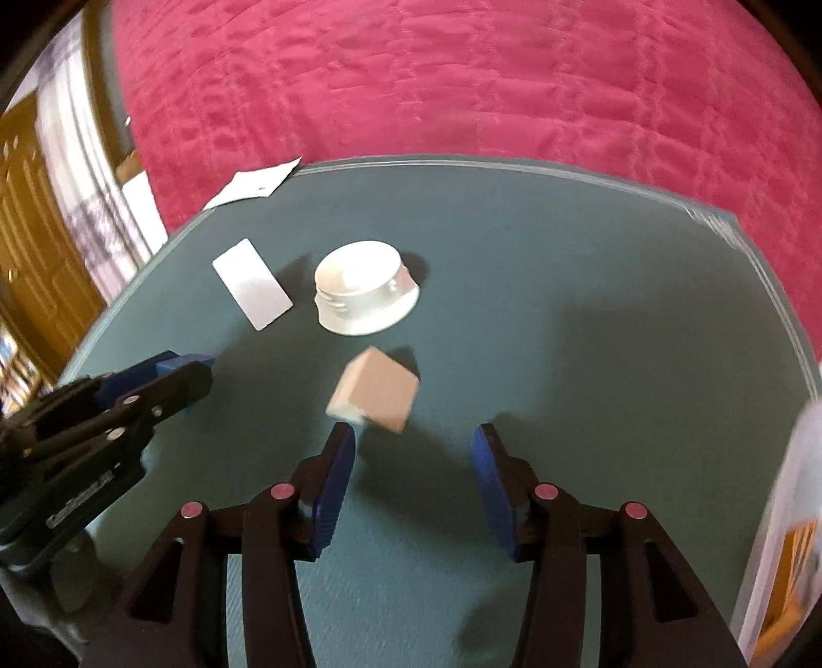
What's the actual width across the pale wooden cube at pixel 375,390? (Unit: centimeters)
~3.5 centimeters
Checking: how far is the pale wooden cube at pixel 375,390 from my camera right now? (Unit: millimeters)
~133 millimeters
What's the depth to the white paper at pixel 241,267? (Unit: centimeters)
~18.3 centimeters
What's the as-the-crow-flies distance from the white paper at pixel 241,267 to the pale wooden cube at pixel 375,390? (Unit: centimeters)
~13.0 centimeters
